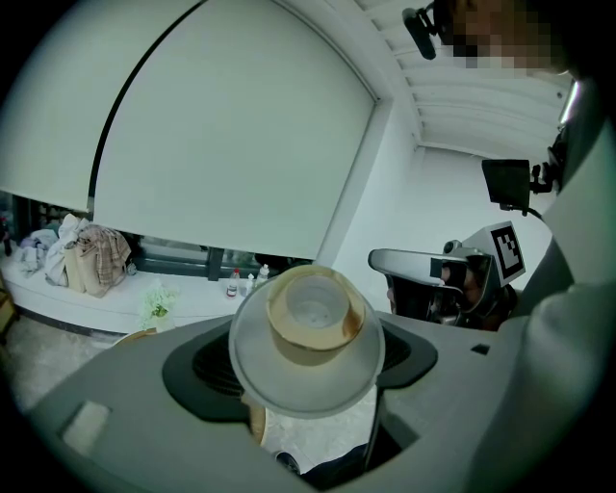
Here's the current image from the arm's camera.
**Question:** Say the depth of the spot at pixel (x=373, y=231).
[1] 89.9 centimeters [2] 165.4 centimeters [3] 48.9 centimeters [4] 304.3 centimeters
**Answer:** 2

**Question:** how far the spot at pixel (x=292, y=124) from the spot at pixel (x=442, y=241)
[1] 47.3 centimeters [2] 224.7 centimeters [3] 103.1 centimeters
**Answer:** 2

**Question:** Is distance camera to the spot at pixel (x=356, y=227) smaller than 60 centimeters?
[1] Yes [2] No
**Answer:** 2

